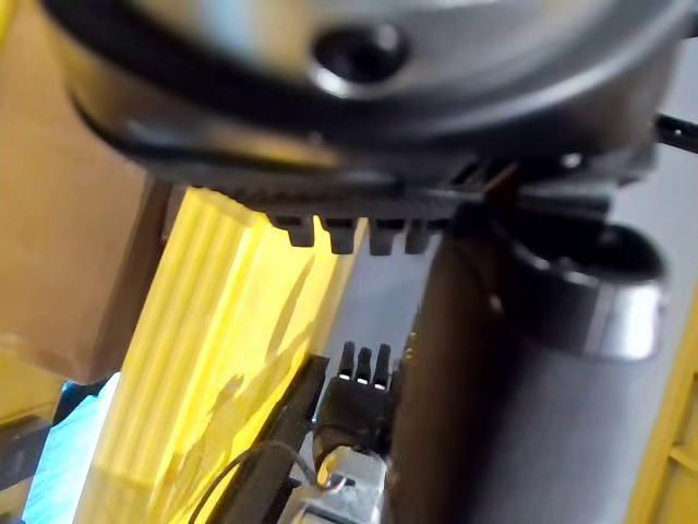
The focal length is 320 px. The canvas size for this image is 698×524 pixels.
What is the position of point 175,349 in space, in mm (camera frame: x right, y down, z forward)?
(-111, 41, 193)

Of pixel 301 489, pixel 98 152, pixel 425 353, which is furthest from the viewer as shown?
pixel 98 152

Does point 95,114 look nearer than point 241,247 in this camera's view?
Yes

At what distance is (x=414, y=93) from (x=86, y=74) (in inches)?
1.77

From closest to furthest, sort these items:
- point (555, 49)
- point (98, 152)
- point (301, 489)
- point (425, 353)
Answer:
point (555, 49), point (425, 353), point (301, 489), point (98, 152)

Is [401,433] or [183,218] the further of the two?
[183,218]

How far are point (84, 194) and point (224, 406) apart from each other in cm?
37.3

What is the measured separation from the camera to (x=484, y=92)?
0.043 metres

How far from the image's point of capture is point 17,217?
0.430m

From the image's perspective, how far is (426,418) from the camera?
0.061 metres

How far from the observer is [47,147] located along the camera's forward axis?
1.379ft

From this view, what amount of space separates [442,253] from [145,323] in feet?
0.650

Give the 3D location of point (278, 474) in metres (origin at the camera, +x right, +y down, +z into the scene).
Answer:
(-0.074, 0.169, 0.285)

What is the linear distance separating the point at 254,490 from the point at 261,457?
24 mm

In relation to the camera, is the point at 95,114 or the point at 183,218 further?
the point at 183,218

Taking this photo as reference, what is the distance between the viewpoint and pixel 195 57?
0.136 feet

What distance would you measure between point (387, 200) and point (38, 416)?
1.041m

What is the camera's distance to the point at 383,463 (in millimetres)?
279

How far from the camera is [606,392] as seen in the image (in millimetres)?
45

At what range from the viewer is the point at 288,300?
1.024 ft

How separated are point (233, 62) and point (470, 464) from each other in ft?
0.224

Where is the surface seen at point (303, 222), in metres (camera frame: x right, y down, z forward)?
(-0.019, -0.019, 0.104)

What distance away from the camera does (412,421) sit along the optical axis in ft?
0.215
